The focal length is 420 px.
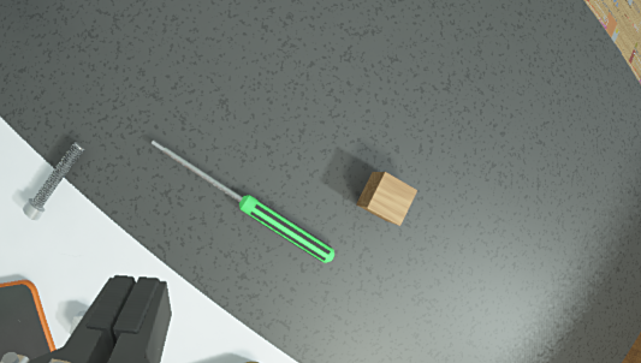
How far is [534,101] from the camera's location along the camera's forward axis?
33.8 centimetres

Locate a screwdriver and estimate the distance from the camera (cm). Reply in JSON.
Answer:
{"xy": [265, 214], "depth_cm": 28.0}

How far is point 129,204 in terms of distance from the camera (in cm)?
27.3

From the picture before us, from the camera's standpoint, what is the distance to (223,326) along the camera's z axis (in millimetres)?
287

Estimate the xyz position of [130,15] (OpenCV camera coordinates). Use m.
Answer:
(-0.138, -0.126, 0.269)

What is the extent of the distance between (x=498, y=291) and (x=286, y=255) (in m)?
0.190

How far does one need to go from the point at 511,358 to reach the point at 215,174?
313 millimetres

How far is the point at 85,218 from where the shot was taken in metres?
0.265

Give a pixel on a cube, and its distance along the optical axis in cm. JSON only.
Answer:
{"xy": [386, 197], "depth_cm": 28.1}

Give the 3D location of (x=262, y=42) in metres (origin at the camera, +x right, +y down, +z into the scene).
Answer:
(-0.041, -0.101, 0.289)

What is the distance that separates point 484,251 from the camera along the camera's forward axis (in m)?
0.329

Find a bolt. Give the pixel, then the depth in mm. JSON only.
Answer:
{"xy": [52, 183], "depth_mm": 248}

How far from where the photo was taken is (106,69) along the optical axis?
0.267m

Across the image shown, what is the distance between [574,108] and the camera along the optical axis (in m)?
0.349

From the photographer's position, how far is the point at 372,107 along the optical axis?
0.307m
